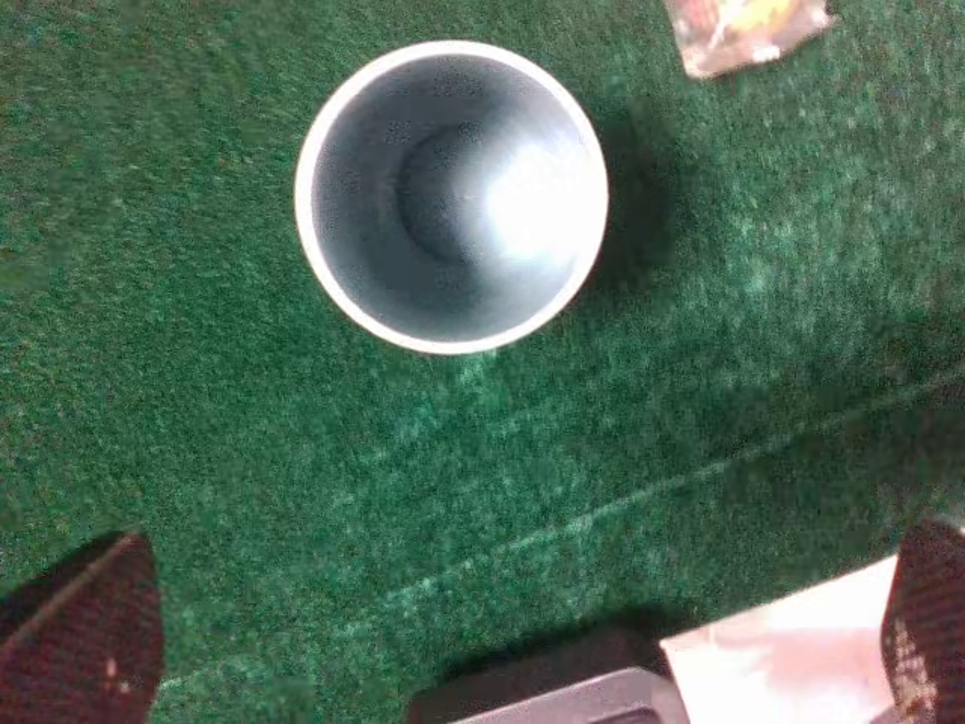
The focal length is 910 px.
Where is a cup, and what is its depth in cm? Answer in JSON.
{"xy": [450, 177], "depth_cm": 31.3}
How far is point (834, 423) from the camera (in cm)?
33.3
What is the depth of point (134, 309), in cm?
32.3
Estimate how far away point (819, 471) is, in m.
0.337
